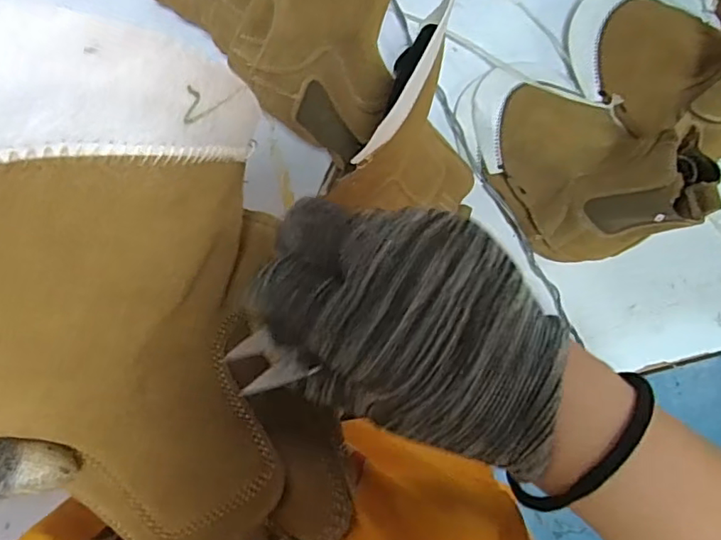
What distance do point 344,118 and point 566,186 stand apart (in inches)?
9.53

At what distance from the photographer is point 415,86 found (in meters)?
0.43

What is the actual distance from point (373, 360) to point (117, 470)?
4.80 inches

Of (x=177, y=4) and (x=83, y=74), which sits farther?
(x=177, y=4)

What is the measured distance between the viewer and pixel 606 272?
67.2cm

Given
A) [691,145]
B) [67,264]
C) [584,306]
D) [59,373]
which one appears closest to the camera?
[67,264]

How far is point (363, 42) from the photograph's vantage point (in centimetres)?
57.5

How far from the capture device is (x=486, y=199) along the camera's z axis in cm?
67.0

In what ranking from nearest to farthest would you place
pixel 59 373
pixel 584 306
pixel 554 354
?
pixel 59 373 < pixel 554 354 < pixel 584 306

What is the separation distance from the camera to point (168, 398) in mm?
228

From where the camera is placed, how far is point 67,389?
0.19m

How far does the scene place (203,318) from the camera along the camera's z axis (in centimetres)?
22.8

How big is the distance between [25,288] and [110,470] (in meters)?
0.10

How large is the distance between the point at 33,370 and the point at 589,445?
19.9 centimetres

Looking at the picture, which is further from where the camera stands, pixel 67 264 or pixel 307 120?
pixel 307 120

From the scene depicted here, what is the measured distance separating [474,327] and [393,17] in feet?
1.90

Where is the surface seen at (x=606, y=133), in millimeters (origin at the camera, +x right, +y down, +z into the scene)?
(273, -152, 643)

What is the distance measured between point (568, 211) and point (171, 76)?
53.2cm

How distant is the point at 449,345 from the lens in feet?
0.62

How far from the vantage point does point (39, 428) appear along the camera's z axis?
7.99 inches

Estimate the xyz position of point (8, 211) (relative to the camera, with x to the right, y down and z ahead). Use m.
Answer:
(-0.087, -0.015, 0.135)

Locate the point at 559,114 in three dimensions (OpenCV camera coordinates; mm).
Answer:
(226, -178, 657)

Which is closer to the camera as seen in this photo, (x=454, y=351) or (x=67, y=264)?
(x=67, y=264)
